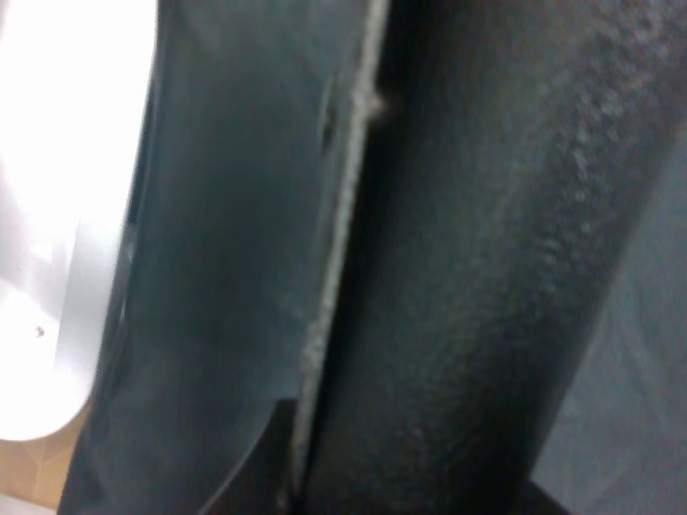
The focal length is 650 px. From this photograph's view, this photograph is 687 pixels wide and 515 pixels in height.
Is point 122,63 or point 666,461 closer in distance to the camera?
point 122,63

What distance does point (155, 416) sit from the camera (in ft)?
1.11

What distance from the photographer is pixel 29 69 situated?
31.8 cm

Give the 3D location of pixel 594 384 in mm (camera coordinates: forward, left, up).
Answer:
(345, -130, -66)

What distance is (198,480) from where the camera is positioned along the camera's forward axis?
1.120ft

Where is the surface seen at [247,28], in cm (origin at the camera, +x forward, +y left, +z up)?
(32.0, 4.8, 11.2)

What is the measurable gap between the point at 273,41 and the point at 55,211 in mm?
137

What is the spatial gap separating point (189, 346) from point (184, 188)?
80 millimetres

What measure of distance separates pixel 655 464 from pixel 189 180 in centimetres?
28.5

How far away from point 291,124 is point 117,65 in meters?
0.09

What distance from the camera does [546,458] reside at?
1.140 ft

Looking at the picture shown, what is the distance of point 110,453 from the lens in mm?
340

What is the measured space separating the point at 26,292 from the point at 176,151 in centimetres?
10.4

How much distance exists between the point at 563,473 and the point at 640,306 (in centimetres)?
9.7

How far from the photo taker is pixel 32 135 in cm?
32.2

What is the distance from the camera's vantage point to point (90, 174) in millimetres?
326

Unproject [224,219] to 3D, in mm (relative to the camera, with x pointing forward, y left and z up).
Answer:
(330, 61, 20)

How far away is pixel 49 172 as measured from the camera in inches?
12.78

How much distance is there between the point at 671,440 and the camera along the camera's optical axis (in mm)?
349
